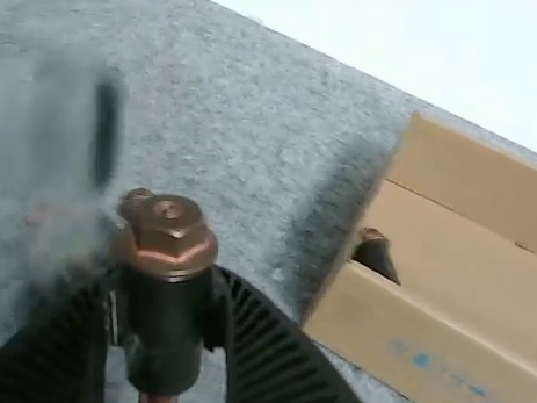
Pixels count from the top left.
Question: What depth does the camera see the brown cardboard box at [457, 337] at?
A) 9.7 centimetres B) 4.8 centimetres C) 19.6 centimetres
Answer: C

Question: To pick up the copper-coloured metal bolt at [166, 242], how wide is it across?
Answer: 1.9 centimetres

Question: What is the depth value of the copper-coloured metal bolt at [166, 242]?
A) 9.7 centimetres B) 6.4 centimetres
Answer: A

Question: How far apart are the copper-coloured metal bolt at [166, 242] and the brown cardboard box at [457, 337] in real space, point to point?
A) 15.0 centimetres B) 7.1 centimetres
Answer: A

